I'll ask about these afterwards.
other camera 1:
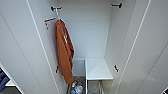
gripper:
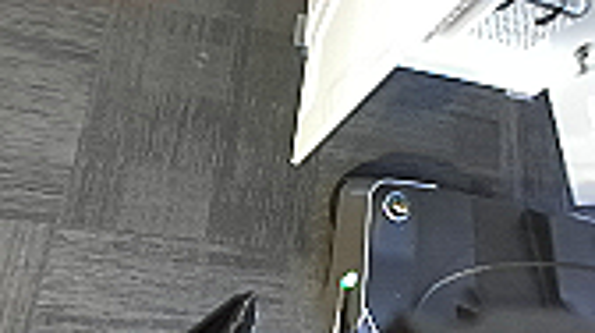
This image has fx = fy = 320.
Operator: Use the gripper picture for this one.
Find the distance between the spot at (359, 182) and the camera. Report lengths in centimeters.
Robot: The depth of the spot at (359, 182) is 69.0 cm.
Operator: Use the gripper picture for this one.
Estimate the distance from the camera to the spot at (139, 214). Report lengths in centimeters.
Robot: The camera is separated from the spot at (139, 214) by 77.6 cm.
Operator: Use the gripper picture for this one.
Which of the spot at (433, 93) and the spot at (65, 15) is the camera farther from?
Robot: Between the spot at (433, 93) and the spot at (65, 15), the greater distance from the camera belongs to the spot at (433, 93).
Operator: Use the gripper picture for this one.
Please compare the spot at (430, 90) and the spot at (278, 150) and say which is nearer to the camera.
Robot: Between the spot at (430, 90) and the spot at (278, 150), the one closer to the camera is the spot at (278, 150).
